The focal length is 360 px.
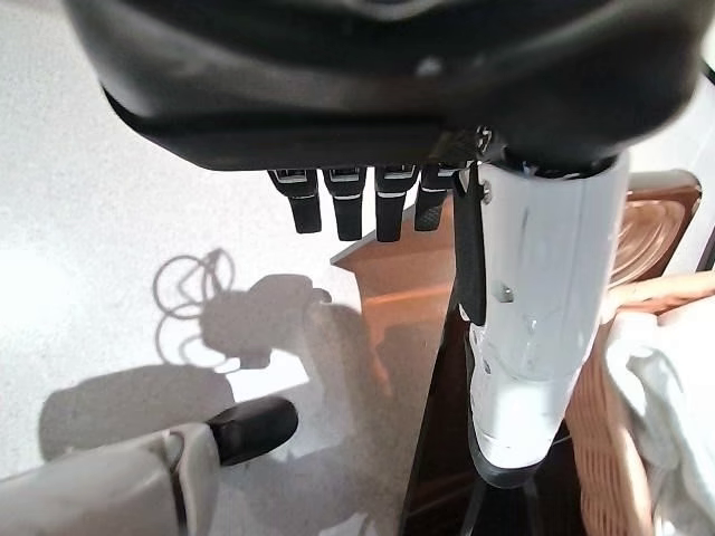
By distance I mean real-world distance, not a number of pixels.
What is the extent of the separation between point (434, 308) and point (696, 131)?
117.3cm

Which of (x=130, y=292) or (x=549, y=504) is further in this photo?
(x=130, y=292)

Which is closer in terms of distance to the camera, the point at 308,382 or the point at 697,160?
the point at 308,382

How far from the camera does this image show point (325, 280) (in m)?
0.549

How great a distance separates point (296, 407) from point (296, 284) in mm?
170

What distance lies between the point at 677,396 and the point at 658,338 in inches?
1.01

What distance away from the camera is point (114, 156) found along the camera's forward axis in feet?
1.669

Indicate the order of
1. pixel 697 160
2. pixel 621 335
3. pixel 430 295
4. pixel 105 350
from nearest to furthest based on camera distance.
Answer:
1. pixel 621 335
2. pixel 105 350
3. pixel 430 295
4. pixel 697 160

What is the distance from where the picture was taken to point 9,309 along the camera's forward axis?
16.52 inches

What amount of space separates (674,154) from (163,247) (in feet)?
4.345

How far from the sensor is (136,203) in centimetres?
49.8

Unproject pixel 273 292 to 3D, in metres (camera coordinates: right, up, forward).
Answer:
(-0.134, -0.042, 0.517)

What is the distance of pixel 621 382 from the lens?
16.1cm

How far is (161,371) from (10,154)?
353 millimetres

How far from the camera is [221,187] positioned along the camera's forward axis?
1.784 feet

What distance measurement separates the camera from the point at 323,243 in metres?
0.567

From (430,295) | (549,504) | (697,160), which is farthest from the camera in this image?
(697,160)

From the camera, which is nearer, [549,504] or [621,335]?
[621,335]

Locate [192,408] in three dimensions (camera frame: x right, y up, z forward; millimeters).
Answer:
(-214, -180, 442)

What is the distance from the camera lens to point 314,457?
465 mm

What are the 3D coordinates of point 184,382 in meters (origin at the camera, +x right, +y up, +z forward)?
(-0.226, -0.150, 0.448)

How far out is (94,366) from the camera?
1.397 ft

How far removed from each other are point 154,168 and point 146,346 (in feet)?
0.841
